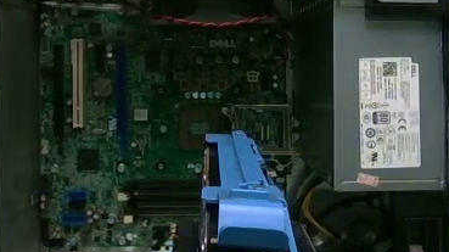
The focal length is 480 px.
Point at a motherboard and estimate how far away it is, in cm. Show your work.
Pixel: (136, 87)
Edges: (41, 128), (291, 128)
Apparent span = 291 - 41 = 250 px
True span ≈ 24.2 cm
Depth = focal length × true span / apparent span = 480 × 24.2 / 250 = 46.5 cm
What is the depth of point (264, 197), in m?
0.134
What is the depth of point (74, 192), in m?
0.465
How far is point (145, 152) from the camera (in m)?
0.472
